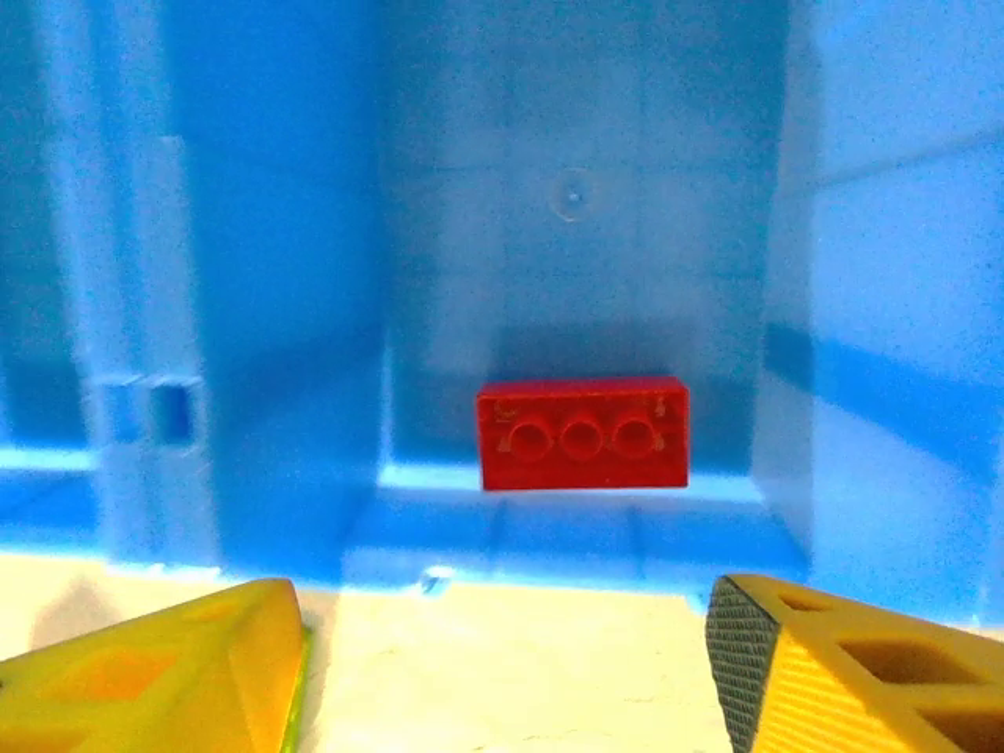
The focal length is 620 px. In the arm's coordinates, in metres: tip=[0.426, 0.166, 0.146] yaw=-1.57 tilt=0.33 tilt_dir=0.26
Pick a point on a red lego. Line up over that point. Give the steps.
Red lego: at (601, 432)
Going straight down, the gripper lands at: (531, 445)
Error right in the picture: about 0.021 m
Error up in the picture: about 0.005 m
Picture right, in the arm's axes = (cos(yaw), sin(yaw)) = (cos(-1.57), sin(-1.57)) = (0.001, -1.000)
Picture up, in the arm's axes = (-sin(yaw), cos(yaw)) = (1.000, 0.001)
Move = error right * picture right + error up * picture up = 0.021 * (0.001, -1.000) + 0.005 * (1.000, 0.001) = (0.005, -0.021) m
New position = tip + move = (0.426, 0.166) + (0.005, -0.021) = (0.431, 0.145) m
Length of the move = sqrt(0.005^2 + (-0.021)^2) = 0.022 m
Already lined up (within 0.02 m)? 0.022 >= 0.02, so no
